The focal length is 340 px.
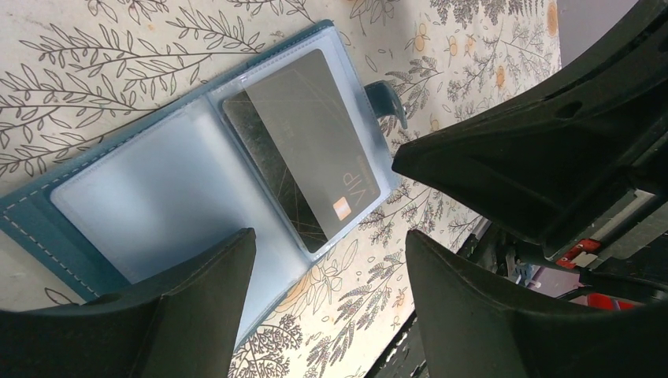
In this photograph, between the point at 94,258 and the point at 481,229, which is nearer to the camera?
the point at 94,258

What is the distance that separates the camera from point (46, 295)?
0.11 m

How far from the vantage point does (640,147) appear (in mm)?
121

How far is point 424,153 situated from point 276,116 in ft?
0.24

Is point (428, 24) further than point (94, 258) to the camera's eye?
Yes

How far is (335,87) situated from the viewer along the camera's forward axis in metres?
0.16

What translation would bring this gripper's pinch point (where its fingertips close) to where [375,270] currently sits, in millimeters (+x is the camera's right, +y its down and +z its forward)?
(28, 32, 73)

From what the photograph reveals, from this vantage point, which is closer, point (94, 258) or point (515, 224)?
point (94, 258)

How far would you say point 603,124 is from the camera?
0.13 metres

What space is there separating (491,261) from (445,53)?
0.638ft

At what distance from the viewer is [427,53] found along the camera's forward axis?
24.3 cm

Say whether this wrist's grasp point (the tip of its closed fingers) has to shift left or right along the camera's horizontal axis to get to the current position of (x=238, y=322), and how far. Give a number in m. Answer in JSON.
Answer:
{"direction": "left", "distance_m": 0.034}

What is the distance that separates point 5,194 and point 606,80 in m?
0.20

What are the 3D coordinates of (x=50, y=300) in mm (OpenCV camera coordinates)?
(-94, 35, 110)

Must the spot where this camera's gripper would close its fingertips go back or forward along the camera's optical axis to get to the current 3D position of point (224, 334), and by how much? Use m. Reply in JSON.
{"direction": "back", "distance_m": 0.040}

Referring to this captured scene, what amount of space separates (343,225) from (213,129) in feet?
0.27

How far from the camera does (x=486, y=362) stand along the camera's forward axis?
72 millimetres

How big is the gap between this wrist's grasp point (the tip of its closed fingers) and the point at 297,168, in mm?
35

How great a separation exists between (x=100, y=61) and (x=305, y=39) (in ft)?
0.26

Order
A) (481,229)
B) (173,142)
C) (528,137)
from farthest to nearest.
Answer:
(481,229)
(528,137)
(173,142)

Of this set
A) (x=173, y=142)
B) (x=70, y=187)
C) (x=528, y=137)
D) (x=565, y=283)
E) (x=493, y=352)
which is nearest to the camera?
(x=493, y=352)

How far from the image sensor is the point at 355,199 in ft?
0.59

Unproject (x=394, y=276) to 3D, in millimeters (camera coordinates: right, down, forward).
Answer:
(41, 58, 237)

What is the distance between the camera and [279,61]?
14.4cm

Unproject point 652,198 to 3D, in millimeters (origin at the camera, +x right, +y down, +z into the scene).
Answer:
(116, 2, 123)

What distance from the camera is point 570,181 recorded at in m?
0.15

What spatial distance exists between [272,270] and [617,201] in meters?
0.14
